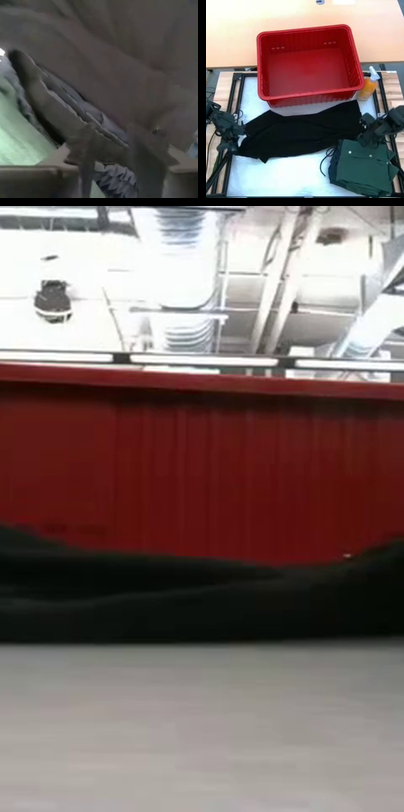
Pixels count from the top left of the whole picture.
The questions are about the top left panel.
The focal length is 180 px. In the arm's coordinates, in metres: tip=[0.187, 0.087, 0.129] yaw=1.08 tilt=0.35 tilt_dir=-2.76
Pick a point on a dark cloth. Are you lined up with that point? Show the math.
Dark cloth: at (126, 61)
Going straight down, the gripper lands at: (127, 103)
Gap right in the picture ≈ -0.003 m
Gap up in the picture ≈ 0.050 m
Picture right, in the arm's axes = (cos(yaw), sin(yaw)) = (cos(1.08), sin(1.08)) = (0.471, 0.882)
Picture up, in the arm's axes = (-sin(yaw), cos(yaw)) = (-0.882, 0.471)
Move = gap right · picture right + gap up · picture up = -0.003 · (0.471, 0.882) + 0.050 · (-0.882, 0.471) = (-0.046, 0.021) m
New position = tip + move = (0.187, 0.087) + (-0.046, 0.021) = (0.141, 0.108) m
Distance to move = √((-0.046)² + 0.021²) = 0.051 m
Lined up (within 0.02 m)? 0.051 ≥ 0.02, so no
